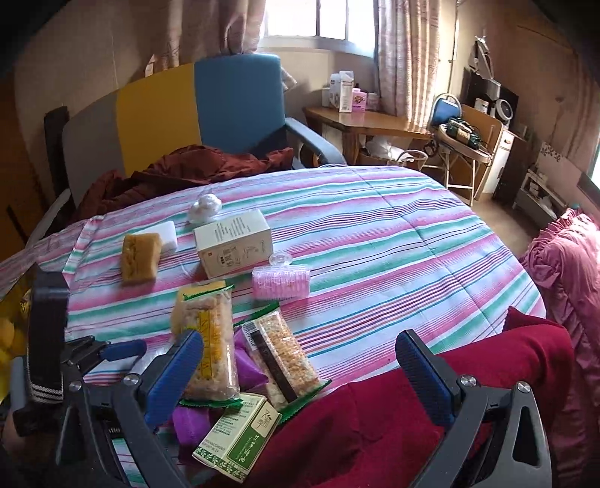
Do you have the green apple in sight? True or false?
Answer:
false
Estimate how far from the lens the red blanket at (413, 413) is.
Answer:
11.8 centimetres or so.
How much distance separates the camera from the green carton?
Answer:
The depth is 12.7 centimetres.
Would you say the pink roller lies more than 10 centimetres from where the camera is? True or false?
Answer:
true
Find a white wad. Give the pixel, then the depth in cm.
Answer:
(204, 207), 35.9 centimetres
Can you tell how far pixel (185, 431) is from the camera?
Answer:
Estimated at 13.6 centimetres.
